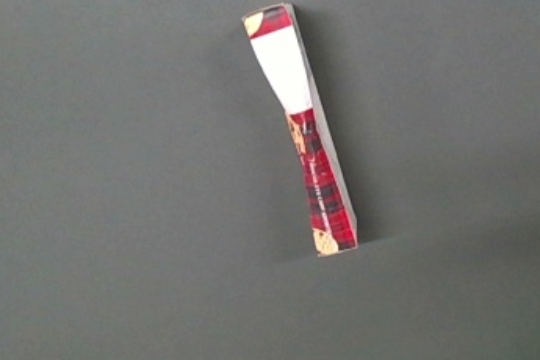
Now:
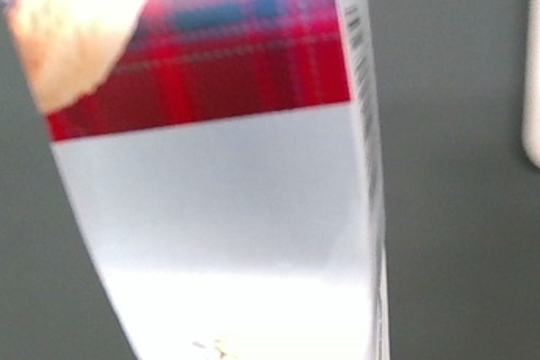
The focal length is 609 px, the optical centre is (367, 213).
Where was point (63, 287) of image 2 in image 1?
[212, 171]
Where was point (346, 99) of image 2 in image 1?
moved
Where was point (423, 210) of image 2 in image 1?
[498, 46]
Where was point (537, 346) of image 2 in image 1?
out of view
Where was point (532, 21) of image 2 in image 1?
out of view
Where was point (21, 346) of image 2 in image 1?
[186, 230]
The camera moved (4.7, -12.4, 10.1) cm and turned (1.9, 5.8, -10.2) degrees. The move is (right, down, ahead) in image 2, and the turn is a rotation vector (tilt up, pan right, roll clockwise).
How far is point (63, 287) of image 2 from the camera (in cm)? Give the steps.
Match in image 1: (212, 171)
Lens distortion: small
Corrected for the turn = (212, 171) rotated by (-1.9, -5.8, 10.2) degrees = (154, 157)
Parallax in y = 157 - 287 = -130 px
Pixels from centre = 157 - 213 = -56 px
Depth = (focal length * move down - pixels from centre * move ahead) / parallax = (609 * (-12.4) - (-56) * 10.1) / (-130) = (-7551.6 - (-565.6)) / (-130) = -6986 / (-130) = 53.7 cm
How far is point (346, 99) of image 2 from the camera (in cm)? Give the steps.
Match in image 1: it moved, so can't triangulate
Depth ≈ 8.2 cm
